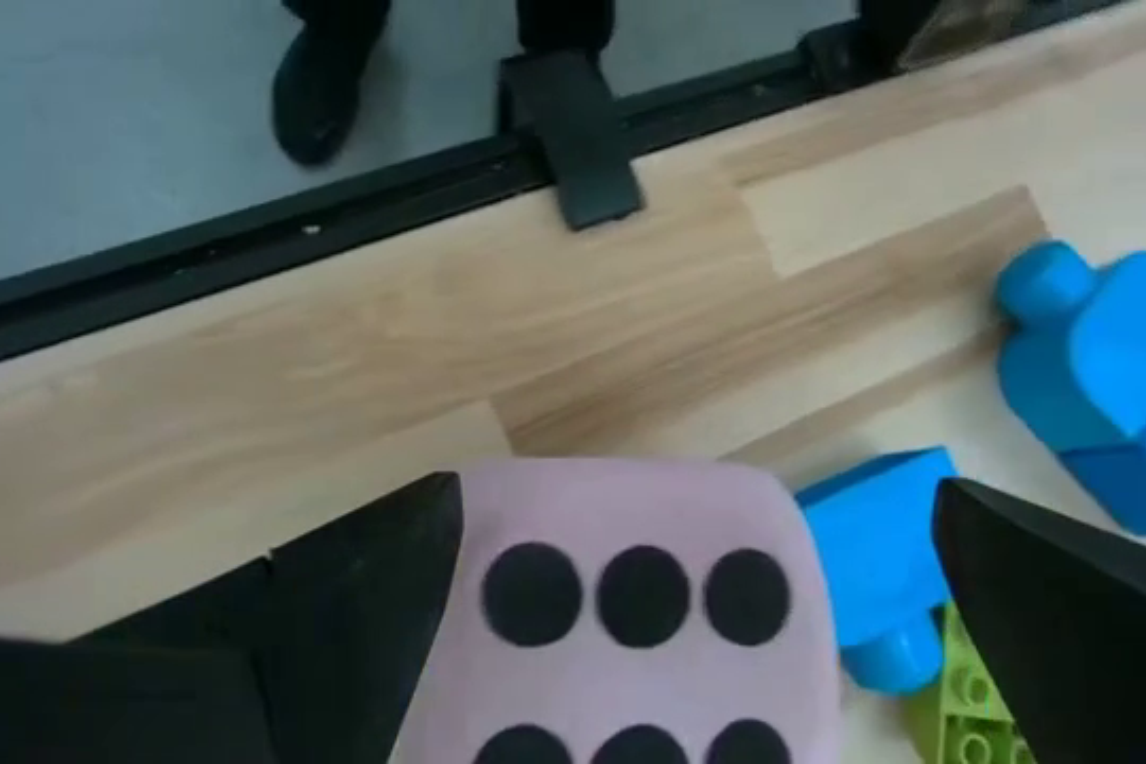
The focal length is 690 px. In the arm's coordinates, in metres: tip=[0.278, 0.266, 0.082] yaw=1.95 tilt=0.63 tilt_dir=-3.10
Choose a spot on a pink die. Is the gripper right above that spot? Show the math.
Pink die: pixel (633, 644)
Going straight down, the gripper lands at: (674, 507)
Error right in the picture ≈ -0.008 m
Error up in the picture ≈ -0.023 m
Picture right, in the arm's axes = (cos(yaw), sin(yaw)) = (cos(1.95), sin(1.95)) = (-0.370, 0.929)
Picture up, in the arm's axes = (-sin(yaw), cos(yaw)) = (-0.929, -0.370)
Move = error right · picture right + error up · picture up = -0.008 · (-0.370, 0.929) + (-0.023) · (-0.929, -0.370) = (0.024, 0.001) m
New position = tip + move = (0.278, 0.266) + (0.024, 0.001) = (0.302, 0.267) m
Length of the move = √(0.024² + 0.001²) = 0.024 m
Lined up (within 0.02 m)? 0.024 ≥ 0.02, so no
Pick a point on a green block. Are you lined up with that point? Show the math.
Green block: pixel (964, 731)
Going straight down, the gripper lands at: (674, 507)
Error right in the picture ≈ 0.102 m
Error up in the picture ≈ -0.057 m
Picture right, in the arm's axes = (cos(yaw), sin(yaw)) = (cos(1.95), sin(1.95)) = (-0.370, 0.929)
Picture up, in the arm's axes = (-sin(yaw), cos(yaw)) = (-0.929, -0.370)
Move = error right · picture right + error up · picture up = 0.102 · (-0.370, 0.929) + (-0.057) · (-0.929, -0.370) = (0.015, 0.116) m
New position = tip + move = (0.278, 0.266) + (0.015, 0.116) = (0.293, 0.382) m
Length of the move = √(0.015² + 0.116²) = 0.117 m
Lined up (within 0.02 m)? 0.117 ≥ 0.02, so no
